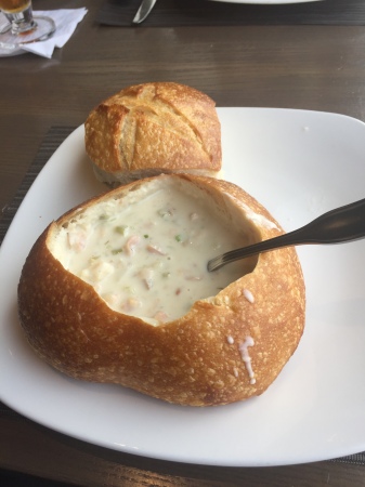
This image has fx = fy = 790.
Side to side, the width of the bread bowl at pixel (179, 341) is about 15.5 cm.
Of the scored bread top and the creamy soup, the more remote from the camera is the scored bread top.
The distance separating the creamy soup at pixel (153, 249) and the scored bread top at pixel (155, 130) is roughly 10.9 cm.
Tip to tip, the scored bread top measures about 9.2 cm.
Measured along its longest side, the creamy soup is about 11.8 cm.
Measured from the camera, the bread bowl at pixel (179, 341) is 42.0 cm away.
